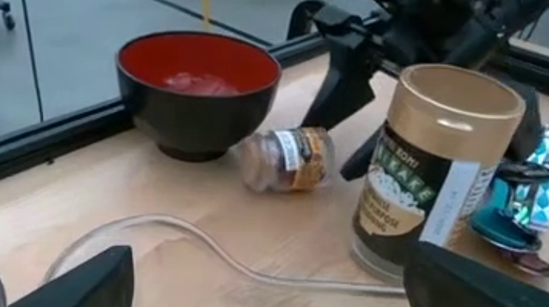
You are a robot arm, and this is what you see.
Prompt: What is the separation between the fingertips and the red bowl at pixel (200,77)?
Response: 28.5 cm

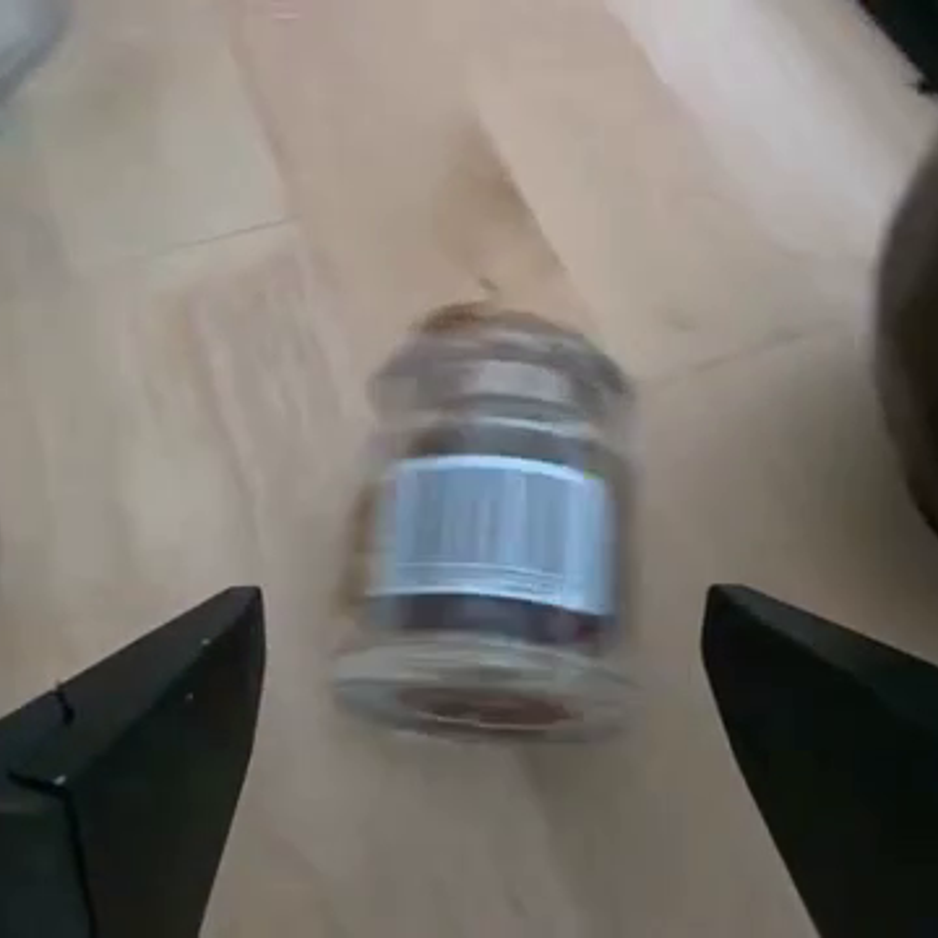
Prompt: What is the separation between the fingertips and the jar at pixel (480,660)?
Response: 0.5 cm

